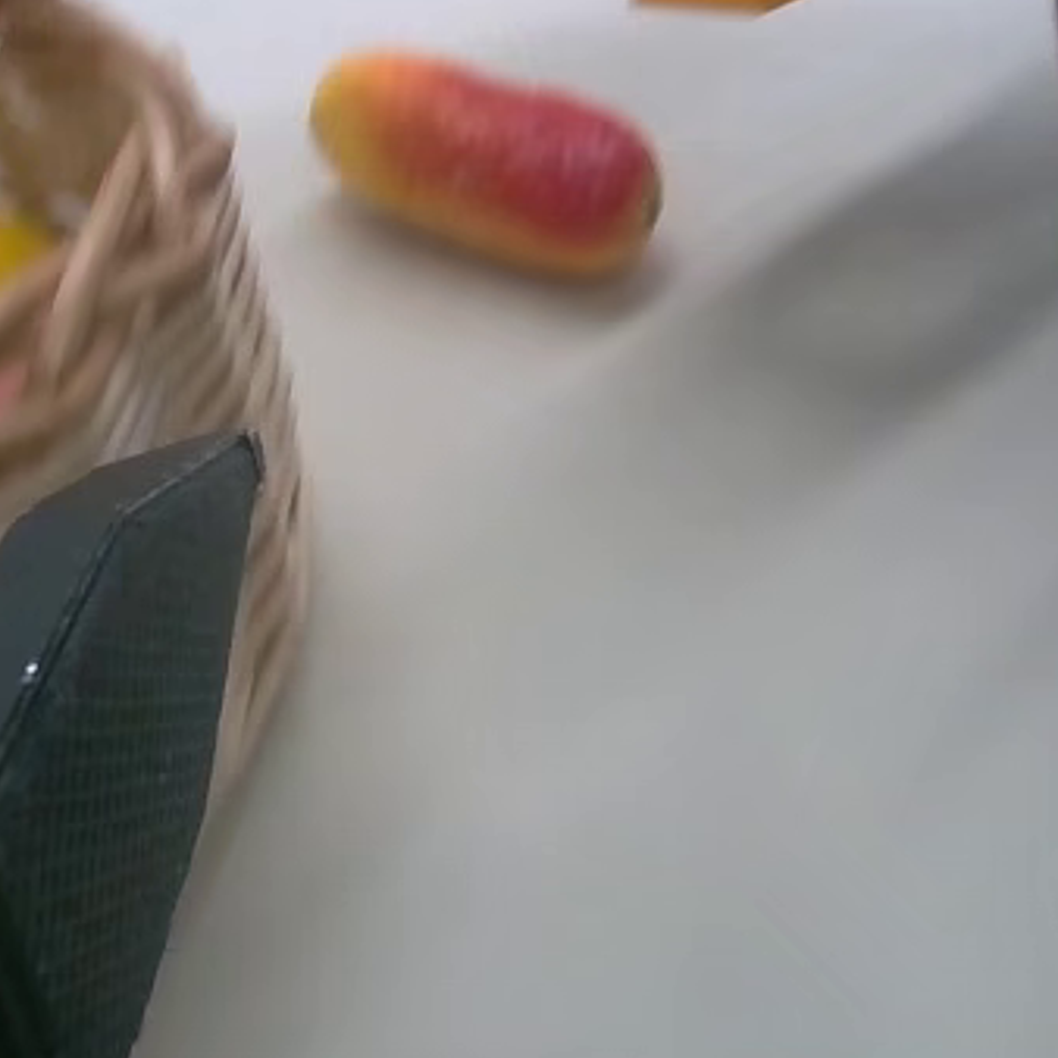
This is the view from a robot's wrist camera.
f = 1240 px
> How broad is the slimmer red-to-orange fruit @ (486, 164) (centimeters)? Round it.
5cm.
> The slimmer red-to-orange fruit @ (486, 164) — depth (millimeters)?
322mm.
